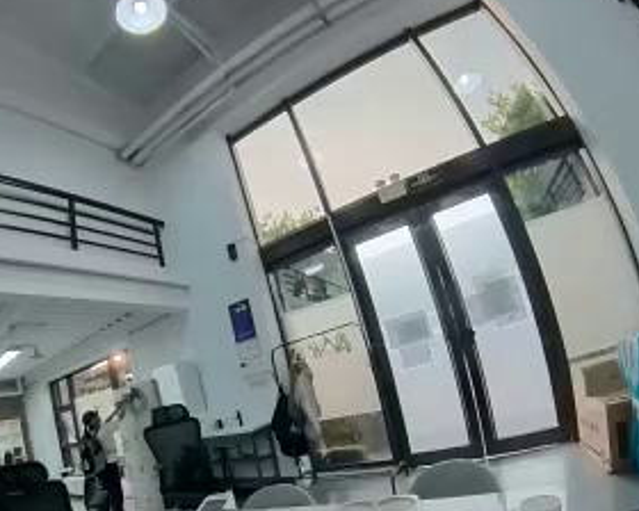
1. Checking: how far is point x=448, y=395 from my camera right now (feet)? Format: JSON
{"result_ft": 10}
2. Is point x=544, y=304 nearer to the camera than point x=448, y=491, or the other way round? Format: JSON
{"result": "point x=448, y=491"}
3. Work out which of point x=503, y=395 and point x=332, y=363 is closer to the camera. Format: JSON
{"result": "point x=503, y=395"}
4. Report the point-to-point distance between point x=138, y=302 and point x=503, y=395. In feet, please. Format: JSON
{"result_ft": 12}
5. Is distance camera to point x=138, y=302 smaller than 20 feet? Format: JSON
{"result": true}
6. What's the z-distance of point x=443, y=363 from the camera (feet)? Format: JSON
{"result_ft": 10}
